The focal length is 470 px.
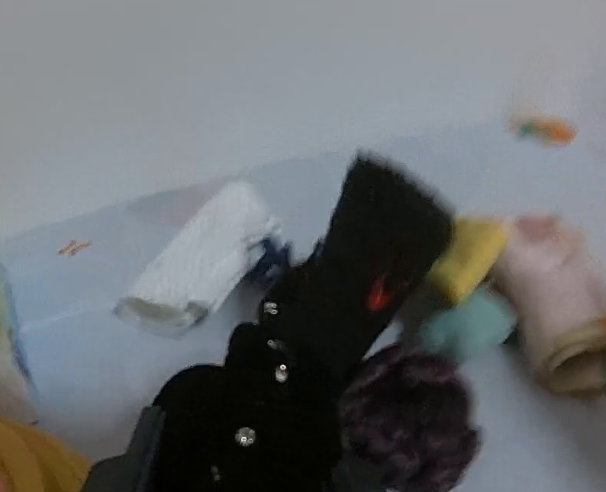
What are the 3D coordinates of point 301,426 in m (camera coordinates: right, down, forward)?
(0.000, 0.037, 0.092)

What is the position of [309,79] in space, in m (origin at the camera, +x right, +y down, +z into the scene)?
(0.007, -0.121, 0.327)

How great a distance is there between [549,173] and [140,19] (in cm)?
31.7

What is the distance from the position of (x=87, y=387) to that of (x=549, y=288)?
20.4cm

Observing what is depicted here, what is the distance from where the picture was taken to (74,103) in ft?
0.846

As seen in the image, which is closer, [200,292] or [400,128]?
[200,292]

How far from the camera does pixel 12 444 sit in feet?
0.310

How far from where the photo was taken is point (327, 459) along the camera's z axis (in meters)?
0.092

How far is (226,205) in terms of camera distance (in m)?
0.236

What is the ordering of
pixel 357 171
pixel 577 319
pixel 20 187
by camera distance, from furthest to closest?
pixel 20 187, pixel 577 319, pixel 357 171

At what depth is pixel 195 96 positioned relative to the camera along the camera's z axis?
29.5cm

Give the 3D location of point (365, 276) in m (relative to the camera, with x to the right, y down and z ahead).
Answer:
(0.021, 0.010, 0.152)

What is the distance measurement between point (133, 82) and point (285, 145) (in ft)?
0.403

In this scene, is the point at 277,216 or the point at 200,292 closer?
the point at 200,292

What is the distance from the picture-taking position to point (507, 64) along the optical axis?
0.404 m

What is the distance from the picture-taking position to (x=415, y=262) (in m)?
0.160

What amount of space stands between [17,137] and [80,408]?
0.602 ft

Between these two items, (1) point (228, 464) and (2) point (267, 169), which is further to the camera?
(2) point (267, 169)

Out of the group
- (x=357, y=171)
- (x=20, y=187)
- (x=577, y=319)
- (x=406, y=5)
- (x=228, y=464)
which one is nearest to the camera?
(x=228, y=464)

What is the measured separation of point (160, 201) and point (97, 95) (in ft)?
0.275

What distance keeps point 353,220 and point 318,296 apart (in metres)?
0.027

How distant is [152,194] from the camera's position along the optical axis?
0.313 m

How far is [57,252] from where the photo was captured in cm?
25.8
